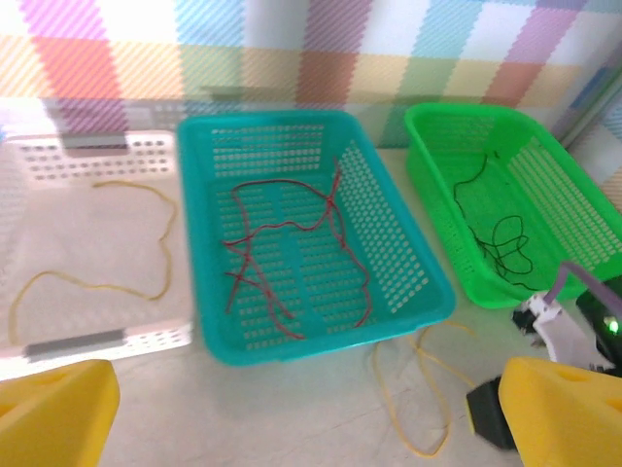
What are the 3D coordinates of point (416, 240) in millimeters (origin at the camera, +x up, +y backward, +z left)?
(-7, -443, -129)

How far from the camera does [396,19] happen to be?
0.548 metres

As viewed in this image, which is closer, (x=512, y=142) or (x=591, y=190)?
(x=591, y=190)

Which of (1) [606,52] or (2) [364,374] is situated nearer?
(2) [364,374]

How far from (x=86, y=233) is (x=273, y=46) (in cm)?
36.4

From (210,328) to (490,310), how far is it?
38.8cm

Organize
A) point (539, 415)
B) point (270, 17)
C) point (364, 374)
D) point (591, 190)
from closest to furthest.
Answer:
point (539, 415) < point (364, 374) < point (270, 17) < point (591, 190)

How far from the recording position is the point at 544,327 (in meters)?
0.346

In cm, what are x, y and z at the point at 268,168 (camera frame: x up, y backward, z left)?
(10.3, -59.7, 5.7)

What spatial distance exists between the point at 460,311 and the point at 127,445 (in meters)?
0.423

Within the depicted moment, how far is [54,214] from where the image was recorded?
1.654 ft

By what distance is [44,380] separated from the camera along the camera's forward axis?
0.258 feet

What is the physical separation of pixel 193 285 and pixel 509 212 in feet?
1.782

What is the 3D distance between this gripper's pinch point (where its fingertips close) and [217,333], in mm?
266

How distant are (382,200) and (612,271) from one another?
0.343 metres

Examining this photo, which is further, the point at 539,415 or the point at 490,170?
the point at 490,170

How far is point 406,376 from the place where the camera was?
17.74 inches

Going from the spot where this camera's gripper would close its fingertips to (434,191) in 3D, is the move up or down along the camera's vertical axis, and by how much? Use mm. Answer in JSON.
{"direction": "up", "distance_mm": 98}

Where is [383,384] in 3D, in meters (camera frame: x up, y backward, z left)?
(-0.173, -0.440, -0.090)

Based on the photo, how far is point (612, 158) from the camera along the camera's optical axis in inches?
29.02

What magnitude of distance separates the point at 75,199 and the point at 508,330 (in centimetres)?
61.9

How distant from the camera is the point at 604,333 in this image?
0.895 ft

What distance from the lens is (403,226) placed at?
0.460 meters

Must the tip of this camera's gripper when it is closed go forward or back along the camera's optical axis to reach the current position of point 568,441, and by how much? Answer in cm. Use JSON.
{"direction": "back", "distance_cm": 2.1}

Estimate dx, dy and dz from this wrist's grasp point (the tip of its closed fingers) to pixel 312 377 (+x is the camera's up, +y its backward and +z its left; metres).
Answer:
(-0.127, -0.340, -0.007)

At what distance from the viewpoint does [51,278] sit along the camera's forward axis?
451 mm

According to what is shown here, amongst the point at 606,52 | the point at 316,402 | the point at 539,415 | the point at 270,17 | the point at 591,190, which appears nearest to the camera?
the point at 539,415
